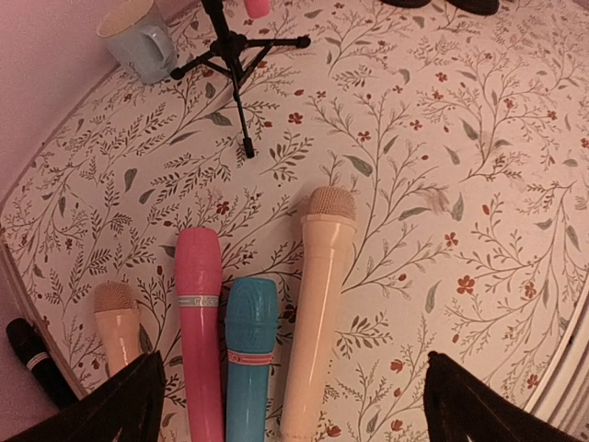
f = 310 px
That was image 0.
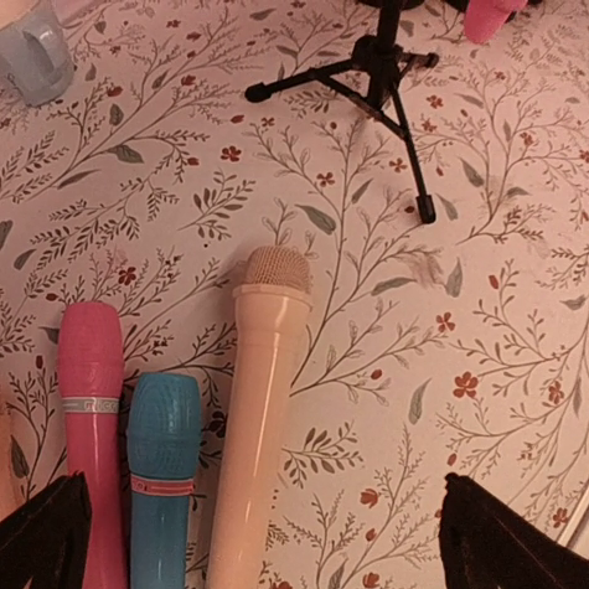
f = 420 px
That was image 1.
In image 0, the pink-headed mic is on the left.
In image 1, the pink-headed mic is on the left.
